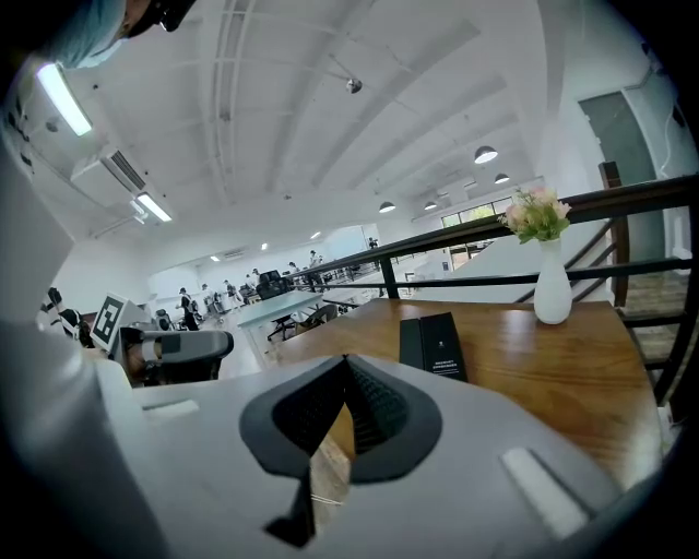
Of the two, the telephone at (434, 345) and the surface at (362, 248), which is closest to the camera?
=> The telephone at (434, 345)
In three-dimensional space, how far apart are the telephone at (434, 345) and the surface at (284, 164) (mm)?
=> 4907 mm
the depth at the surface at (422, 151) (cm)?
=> 395.4 cm
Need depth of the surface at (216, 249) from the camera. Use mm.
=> 4487 mm
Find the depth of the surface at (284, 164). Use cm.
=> 368.8 cm
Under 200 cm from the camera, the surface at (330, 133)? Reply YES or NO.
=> NO
